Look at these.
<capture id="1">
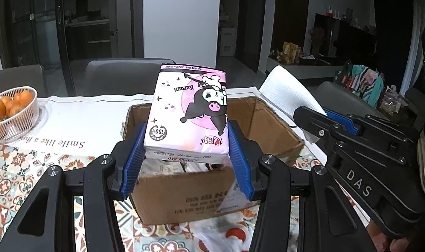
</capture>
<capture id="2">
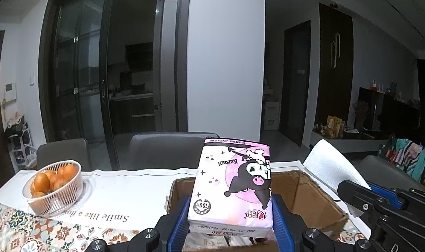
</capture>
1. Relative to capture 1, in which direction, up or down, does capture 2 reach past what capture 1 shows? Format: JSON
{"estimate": "up"}
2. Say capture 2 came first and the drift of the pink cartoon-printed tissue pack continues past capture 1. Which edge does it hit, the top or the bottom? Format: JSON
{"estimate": "the top"}
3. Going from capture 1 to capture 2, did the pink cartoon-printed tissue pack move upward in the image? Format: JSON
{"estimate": "no"}
